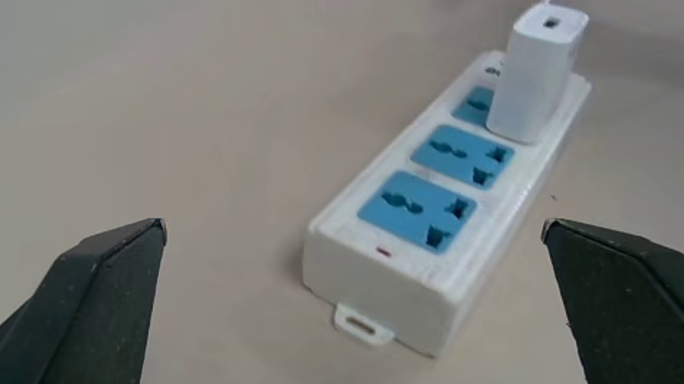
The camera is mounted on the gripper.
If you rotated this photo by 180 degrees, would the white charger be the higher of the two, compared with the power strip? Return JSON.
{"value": "no"}
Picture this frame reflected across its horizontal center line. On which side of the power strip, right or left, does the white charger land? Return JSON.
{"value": "right"}
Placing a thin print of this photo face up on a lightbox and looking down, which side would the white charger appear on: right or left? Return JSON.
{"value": "right"}
